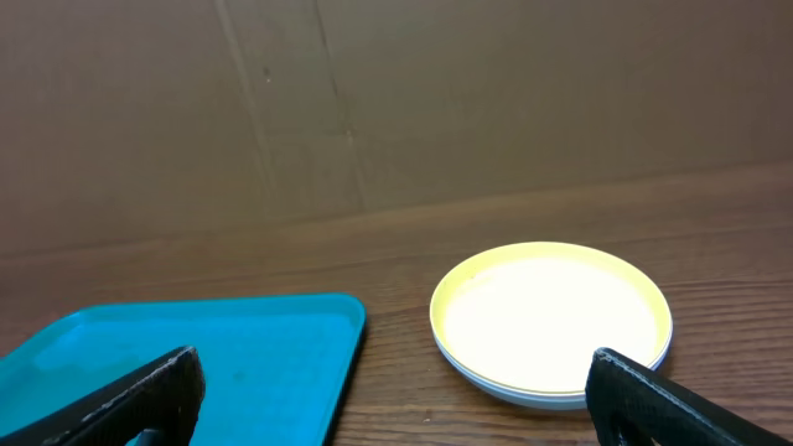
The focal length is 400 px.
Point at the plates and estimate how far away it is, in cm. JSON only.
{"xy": [552, 321], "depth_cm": 34.5}
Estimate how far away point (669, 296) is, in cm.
34.8
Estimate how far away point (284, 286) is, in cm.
49.4
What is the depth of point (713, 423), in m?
0.060
